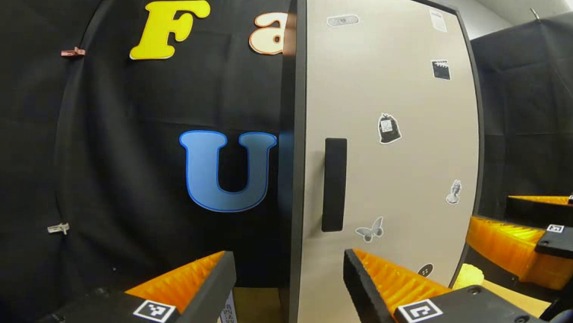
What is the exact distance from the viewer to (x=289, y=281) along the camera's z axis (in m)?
0.36

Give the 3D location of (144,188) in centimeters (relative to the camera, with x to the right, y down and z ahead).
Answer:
(-47.3, 11.5, 71.2)

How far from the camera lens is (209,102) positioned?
2.453ft

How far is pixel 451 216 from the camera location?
38.0 centimetres

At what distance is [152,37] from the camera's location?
679 mm

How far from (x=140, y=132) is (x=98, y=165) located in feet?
0.72

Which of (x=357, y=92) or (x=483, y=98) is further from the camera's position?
(x=483, y=98)

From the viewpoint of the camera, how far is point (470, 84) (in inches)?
14.33

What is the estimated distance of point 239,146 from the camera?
768mm

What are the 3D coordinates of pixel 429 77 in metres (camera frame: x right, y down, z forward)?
(0.259, -0.163, 0.356)

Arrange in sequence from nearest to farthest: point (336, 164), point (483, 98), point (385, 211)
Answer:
point (336, 164) → point (385, 211) → point (483, 98)

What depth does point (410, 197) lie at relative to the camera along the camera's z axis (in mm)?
365

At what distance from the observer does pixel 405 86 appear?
13.88 inches

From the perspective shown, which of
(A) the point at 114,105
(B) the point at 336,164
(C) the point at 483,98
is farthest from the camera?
(C) the point at 483,98

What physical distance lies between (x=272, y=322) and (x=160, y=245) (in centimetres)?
47.5

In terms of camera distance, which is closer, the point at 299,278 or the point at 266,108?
the point at 299,278

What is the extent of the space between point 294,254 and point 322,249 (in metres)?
0.04

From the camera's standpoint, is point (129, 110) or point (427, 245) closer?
point (427, 245)

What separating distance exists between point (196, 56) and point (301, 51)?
56.9 centimetres

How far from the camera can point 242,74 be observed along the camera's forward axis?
775 mm

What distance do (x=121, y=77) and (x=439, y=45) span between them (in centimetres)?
94.7

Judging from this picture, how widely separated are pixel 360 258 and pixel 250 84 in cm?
75.7

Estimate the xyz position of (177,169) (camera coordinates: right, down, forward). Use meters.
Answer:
(-0.353, 0.037, 0.731)
